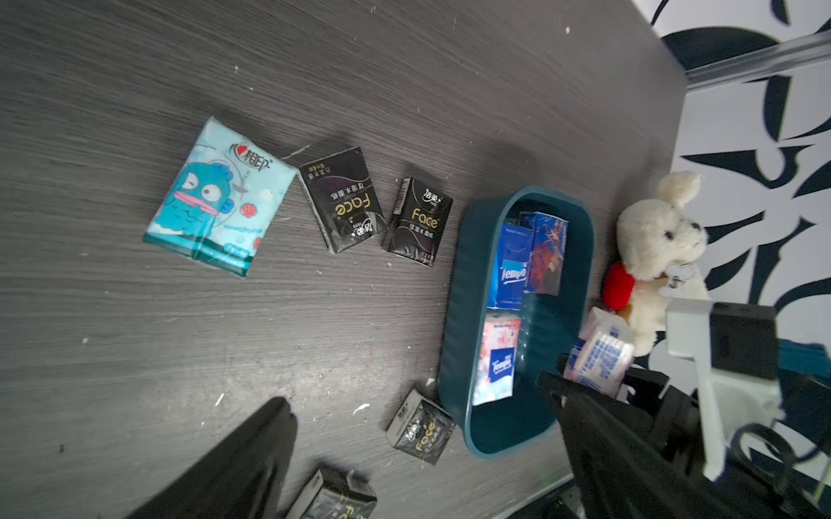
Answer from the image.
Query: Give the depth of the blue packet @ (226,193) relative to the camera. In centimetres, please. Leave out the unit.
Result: 17
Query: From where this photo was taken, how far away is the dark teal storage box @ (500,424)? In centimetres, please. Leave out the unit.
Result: 31
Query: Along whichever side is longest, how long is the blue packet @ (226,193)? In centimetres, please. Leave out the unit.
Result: 7
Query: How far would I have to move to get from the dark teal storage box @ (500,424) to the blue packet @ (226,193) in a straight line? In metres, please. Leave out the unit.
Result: 0.32
